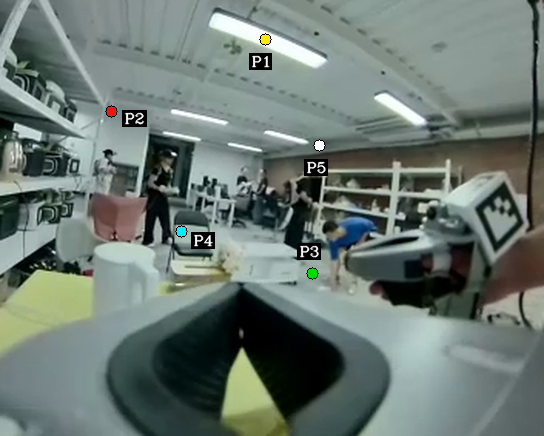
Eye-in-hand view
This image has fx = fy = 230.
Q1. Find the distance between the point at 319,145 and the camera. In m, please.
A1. About 5.4 m.

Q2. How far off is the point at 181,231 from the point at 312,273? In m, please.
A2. About 2.4 m.

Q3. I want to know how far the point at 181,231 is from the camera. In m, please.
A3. About 4.1 m.

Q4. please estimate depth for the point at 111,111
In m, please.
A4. About 3.9 m.

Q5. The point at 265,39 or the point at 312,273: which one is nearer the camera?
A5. The point at 265,39.

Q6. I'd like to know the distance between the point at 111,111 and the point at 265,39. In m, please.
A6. About 4.2 m.

